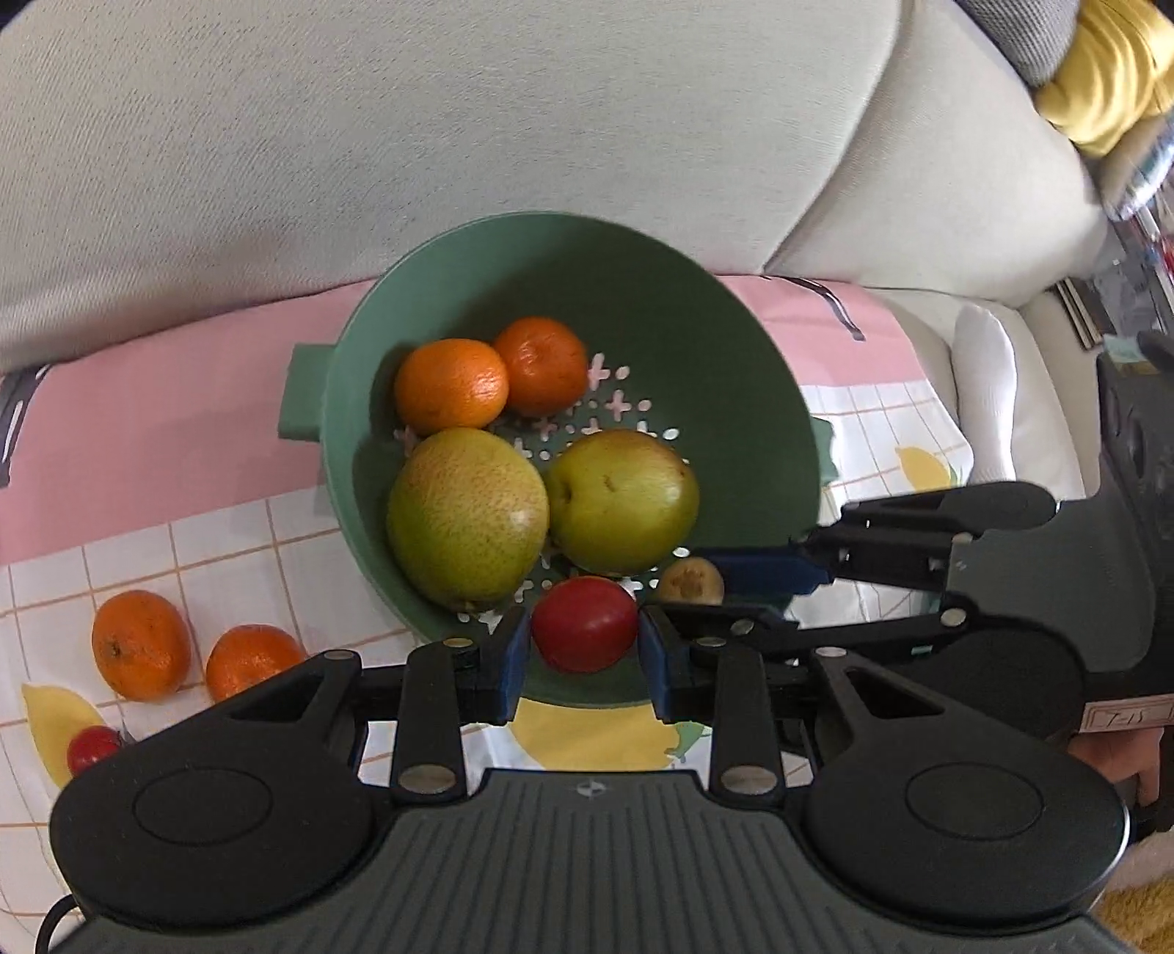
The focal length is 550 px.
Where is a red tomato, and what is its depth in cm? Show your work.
Position in the image: (585, 624)
Opposite edges: (584, 577), (584, 673)
Size in pixels = 673 - 577 = 96 px
Actual size ≈ 2.7 cm
Distance = focal length × actual size / size in pixels = 550 × 2.7 / 96 = 15.5 cm
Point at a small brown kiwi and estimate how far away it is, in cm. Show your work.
Position in the image: (690, 581)
Opposite edges: (660, 578), (722, 582)
Size in pixels = √((722 - 660)² + (582 - 578)²) = 62 px
Actual size ≈ 2.2 cm
Distance = focal length × actual size / size in pixels = 550 × 2.2 / 62 = 19.5 cm
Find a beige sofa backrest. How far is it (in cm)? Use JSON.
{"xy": [193, 160], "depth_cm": 15.9}
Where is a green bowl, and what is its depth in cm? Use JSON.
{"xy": [703, 379], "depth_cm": 26.7}
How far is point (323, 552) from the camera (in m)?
0.214
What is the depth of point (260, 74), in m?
0.145
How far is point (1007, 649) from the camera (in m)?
0.102
